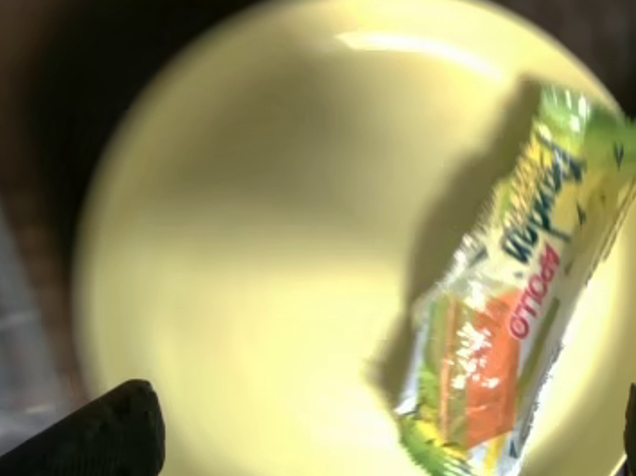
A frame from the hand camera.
Question: Should the jaws be shifted right to match up with the yellow plate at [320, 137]?
Answer: no

Question: Can you confirm the jaws are lined up with the green-yellow-orange snack wrapper to within 0.04 m?
Answer: no

Question: From the fingertips, how far forward (along the gripper axis) is the yellow plate in metres?
Answer: around 0.119 m

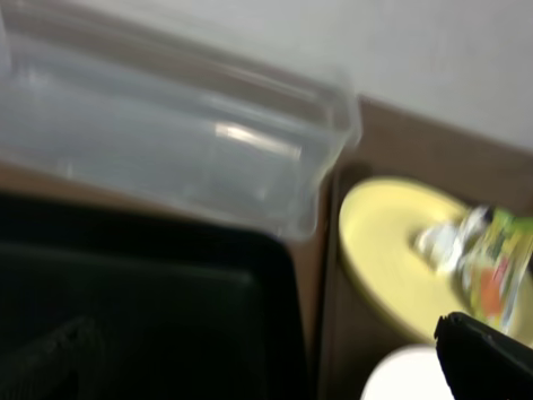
Question: Should the jaws be shifted right to match up with the black tray at [92, 306]?
Answer: no

Question: From the fingertips, how far forward (along the gripper axis) is the yellow plate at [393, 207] in metres?
Answer: around 0.260 m

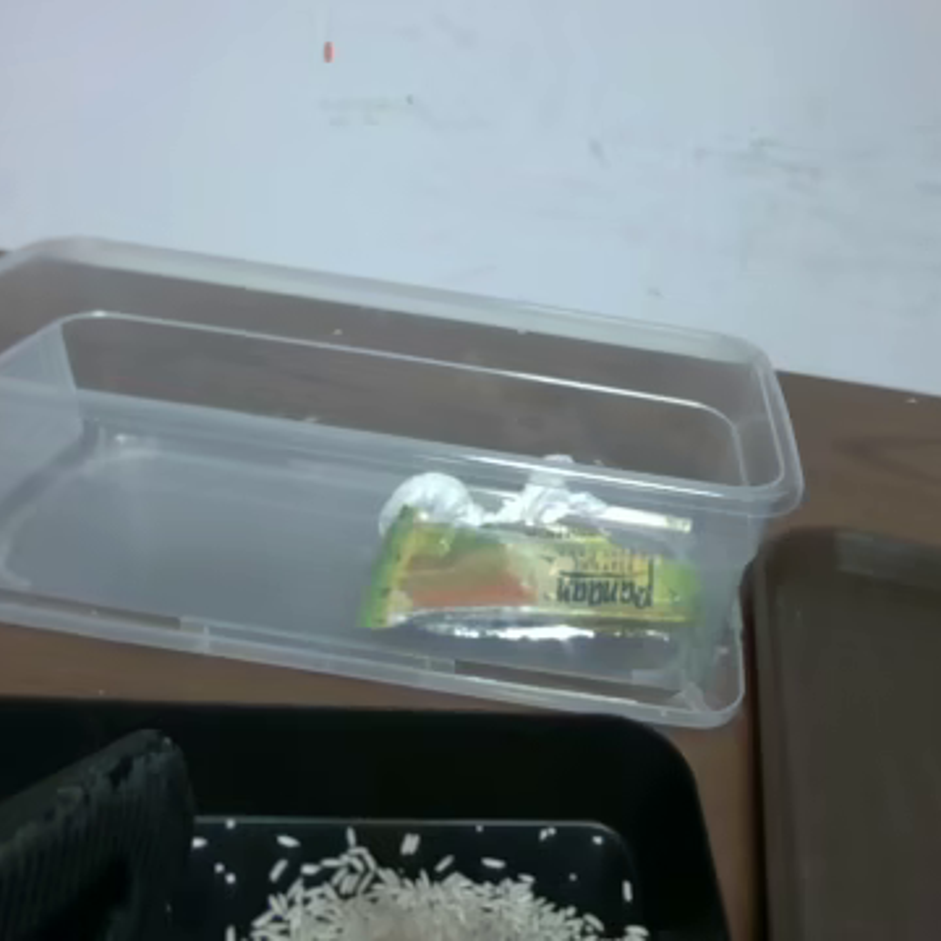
Question: Should the jaws be shifted right to match up with the brown serving tray at [926, 644]?
Answer: yes

Question: From the fingertips, how far forward (along the gripper axis) is the black tray at [542, 793] in metres?
Answer: around 0.128 m

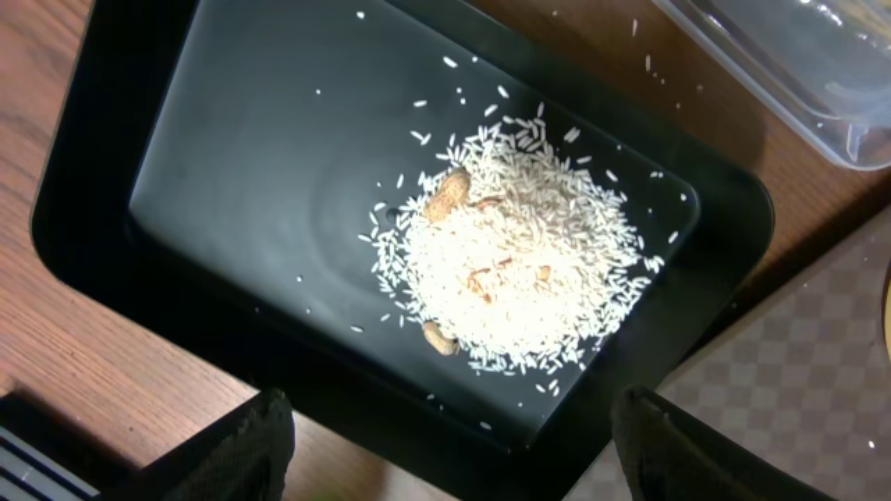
Question: Should the jaws be shifted right to match up with the black tray at [98, 251]?
Answer: no

Question: From the fingertips, how far forward (along the gripper axis) is the black tray at [98, 251] in metres?
Answer: around 0.128 m

